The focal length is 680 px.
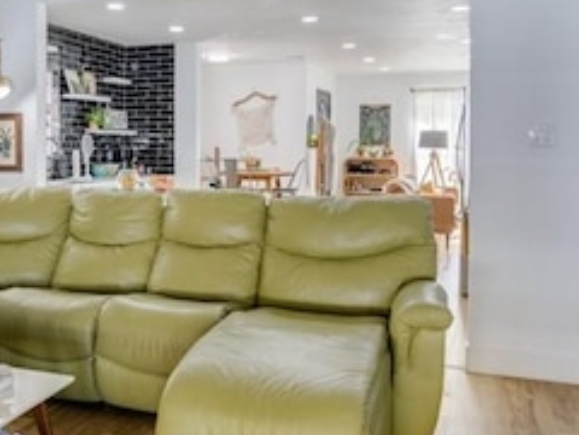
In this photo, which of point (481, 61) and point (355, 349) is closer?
point (355, 349)

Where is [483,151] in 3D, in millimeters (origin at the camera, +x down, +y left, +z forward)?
(-382, -1014, 3933)

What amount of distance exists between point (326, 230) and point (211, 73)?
6.38 m

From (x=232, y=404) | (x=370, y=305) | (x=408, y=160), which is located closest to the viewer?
(x=232, y=404)

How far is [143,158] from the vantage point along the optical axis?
24.1 ft

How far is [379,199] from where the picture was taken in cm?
351

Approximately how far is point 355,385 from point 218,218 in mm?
1509

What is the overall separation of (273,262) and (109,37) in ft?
13.5

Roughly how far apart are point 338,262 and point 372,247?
0.56 ft

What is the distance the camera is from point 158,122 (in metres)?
7.30

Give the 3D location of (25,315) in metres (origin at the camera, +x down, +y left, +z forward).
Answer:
(0.47, 1.27, 3.16)

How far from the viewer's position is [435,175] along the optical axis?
36.9ft

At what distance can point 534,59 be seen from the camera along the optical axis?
12.5 ft

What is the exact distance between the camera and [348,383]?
89.9 inches

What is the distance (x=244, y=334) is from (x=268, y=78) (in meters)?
6.73

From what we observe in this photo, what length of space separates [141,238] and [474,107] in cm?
196

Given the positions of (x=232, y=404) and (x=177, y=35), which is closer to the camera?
(x=232, y=404)

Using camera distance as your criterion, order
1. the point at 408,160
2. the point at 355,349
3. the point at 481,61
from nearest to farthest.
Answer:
the point at 355,349 < the point at 481,61 < the point at 408,160

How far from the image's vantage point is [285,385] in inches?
88.7

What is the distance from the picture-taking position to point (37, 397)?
2204 mm

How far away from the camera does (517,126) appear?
3.88 metres

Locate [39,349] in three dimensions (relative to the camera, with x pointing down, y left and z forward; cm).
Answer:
(62, 118, 314)

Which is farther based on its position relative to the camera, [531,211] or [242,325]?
[531,211]
